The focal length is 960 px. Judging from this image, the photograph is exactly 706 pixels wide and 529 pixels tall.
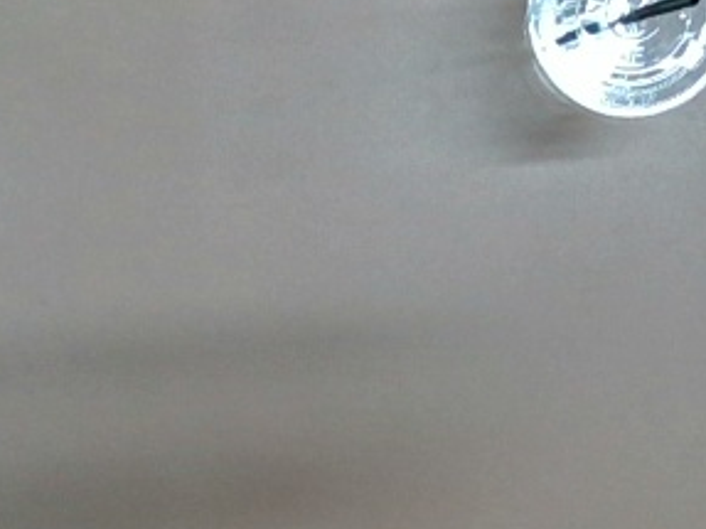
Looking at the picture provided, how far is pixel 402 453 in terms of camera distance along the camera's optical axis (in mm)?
612

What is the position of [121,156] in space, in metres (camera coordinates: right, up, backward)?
(-0.144, 0.066, -0.609)

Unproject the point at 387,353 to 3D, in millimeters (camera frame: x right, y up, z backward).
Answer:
(22, -57, -607)

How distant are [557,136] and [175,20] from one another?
243mm

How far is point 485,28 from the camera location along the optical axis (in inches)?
23.07

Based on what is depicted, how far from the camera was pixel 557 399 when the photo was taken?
60.2 cm

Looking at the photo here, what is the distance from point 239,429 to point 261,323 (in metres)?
0.072

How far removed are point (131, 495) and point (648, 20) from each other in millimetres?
429

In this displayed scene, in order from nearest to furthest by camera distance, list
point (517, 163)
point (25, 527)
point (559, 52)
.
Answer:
1. point (559, 52)
2. point (517, 163)
3. point (25, 527)

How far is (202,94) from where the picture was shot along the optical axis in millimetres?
602

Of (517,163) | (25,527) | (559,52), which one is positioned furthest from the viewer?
(25,527)

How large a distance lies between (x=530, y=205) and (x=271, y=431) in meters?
0.219

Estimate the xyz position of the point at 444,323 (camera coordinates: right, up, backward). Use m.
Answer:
(0.058, -0.038, -0.603)

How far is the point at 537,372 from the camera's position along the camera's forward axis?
602 millimetres

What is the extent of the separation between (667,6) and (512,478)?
0.315 m

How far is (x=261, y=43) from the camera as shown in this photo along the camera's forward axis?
59.6cm

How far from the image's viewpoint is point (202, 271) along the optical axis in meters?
0.611

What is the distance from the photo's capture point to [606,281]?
23.37 inches

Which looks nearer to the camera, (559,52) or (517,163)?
(559,52)

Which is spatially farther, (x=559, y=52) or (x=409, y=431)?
(x=409, y=431)

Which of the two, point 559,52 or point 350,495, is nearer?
point 559,52

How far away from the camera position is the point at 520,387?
0.603 m

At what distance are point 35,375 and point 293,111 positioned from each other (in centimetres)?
24.0
